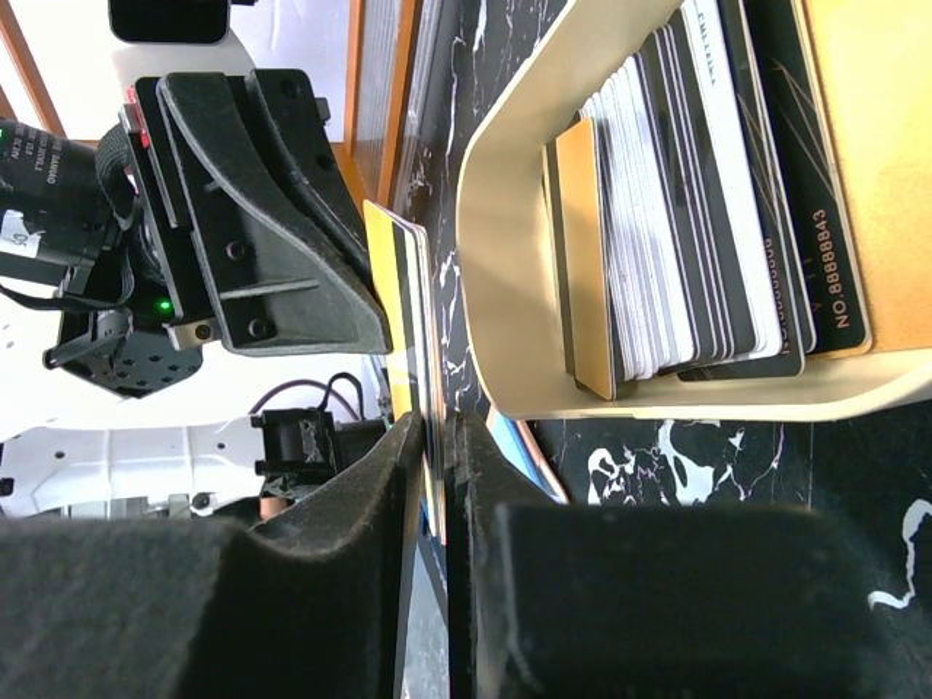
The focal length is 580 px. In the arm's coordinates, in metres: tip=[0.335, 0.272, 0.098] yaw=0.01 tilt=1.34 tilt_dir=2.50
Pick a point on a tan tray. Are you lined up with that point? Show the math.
Tan tray: pixel (503, 239)
Where the gripper would land, going straight down: (638, 398)
Offset right in the picture ≈ -0.083 m
Offset up in the picture ≈ 0.042 m
Picture right, in the arm's axes = (cos(yaw), sin(yaw)) = (cos(0.01), sin(0.01)) = (1.000, 0.010)
Picture up, in the arm's axes = (-sin(yaw), cos(yaw)) = (-0.010, 1.000)
Move = offset right × picture right + offset up × picture up = -0.083 × (1.000, 0.010) + 0.042 × (-0.010, 1.000) = (-0.083, 0.041) m
Target = tip + move = (0.335, 0.272) + (-0.083, 0.041) = (0.252, 0.313) m
Distance to move = √((-0.083)² + 0.041²) = 0.093 m
Lined up (within 0.02 m)? 0.093 ≥ 0.02, so no
